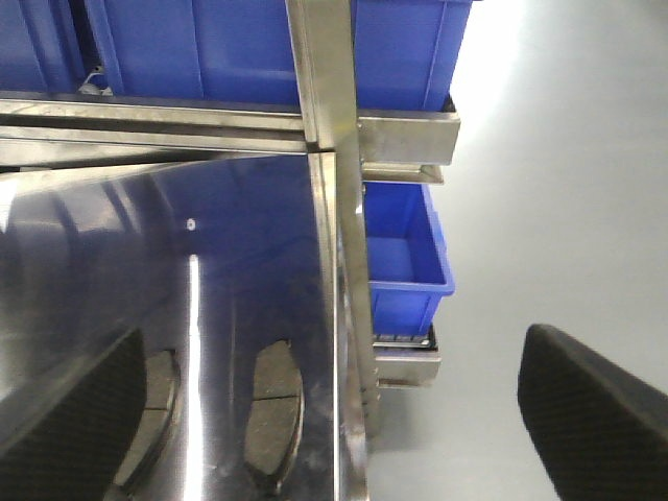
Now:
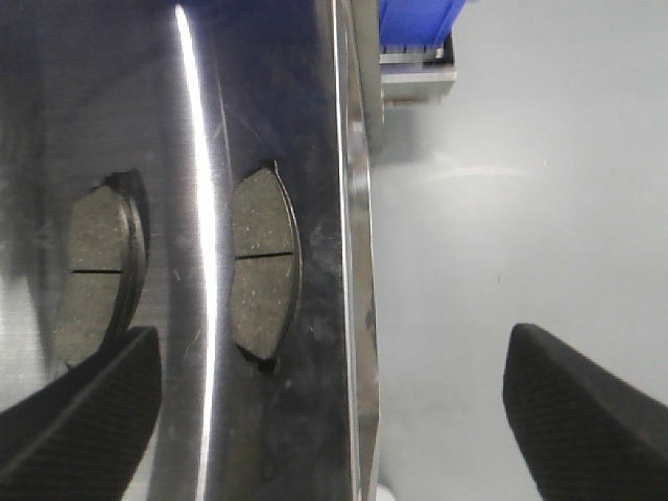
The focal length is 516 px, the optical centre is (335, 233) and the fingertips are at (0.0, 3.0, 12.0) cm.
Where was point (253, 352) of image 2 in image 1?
[260, 468]
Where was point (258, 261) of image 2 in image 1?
[270, 403]
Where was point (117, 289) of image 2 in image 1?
[160, 421]
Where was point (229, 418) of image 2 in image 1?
out of view
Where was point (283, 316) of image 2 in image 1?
[286, 443]
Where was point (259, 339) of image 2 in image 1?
[266, 458]
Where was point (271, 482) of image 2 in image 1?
out of view
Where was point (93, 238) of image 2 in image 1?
[149, 385]
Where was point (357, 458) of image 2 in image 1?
out of view
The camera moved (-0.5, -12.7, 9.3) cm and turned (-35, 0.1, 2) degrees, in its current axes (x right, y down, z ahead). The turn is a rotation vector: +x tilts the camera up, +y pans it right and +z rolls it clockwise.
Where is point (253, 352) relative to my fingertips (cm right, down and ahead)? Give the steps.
Same point in image 1: (260, 468)
Lens distortion: small
Corrected for the turn = (260, 468) rotated by (35, -0.1, -2) degrees = (267, 140)
Shift in y = 140 − 352 = -212 px
Pixels from centre = 140 − 233 = -93 px
Depth = (focal length × move down − pixels from centre × move ahead) / shift = (516 × (-12.7) − (-93) × 9.3) / (-212) = (-6553.2 − (-864.9)) / (-212) = -5688.3 / (-212) = 26.8 cm
Right of the camera = (x − centre x) × depth / focal length = (253 − 335) × 26.8 / 516 = -4.3 cm
Down from the camera = (y − centre y) × depth / focal length = (352 − 233) × 26.8 / 516 = 6.2 cm
Offset = (right, down, depth) − fingertips = (-4.3, 6.2, 26.8) − (0.0, 3.0, 12.0) = (-4.3, 3.2, 14.8) cm
Between the fingers? no
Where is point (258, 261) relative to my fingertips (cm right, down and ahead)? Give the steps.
Same point in image 1: (270, 403)
Lens distortion: small
Corrected for the turn = (270, 403) rotated by (35, -0.1, -2) degrees = (270, 80)
Shift in y = 80 − 261 = -181 px
Pixels from centre = 80 − 233 = -153 px
Depth = (focal length × move down − pixels from centre × move ahead) / shift = (516 × (-12.7) − (-153) × 9.3) / (-181) = (-6553.2 − (-1422.9)) / (-181) = -5130.3 / (-181) = 28.3 cm
Right of the camera = (x − centre x) × depth / focal length = (258 − 335) × 28.3 / 516 = -4.2 cm
Down from the camera = (y − centre y) × depth / focal length = (261 − 233) × 28.3 / 516 = 1.5 cm
Offset = (right, down, depth) − fingertips = (-4.2, 1.5, 28.3) − (0.0, 3.0, 12.0) = (-4.2, -1.5, 16.3) cm
Between the fingers? no
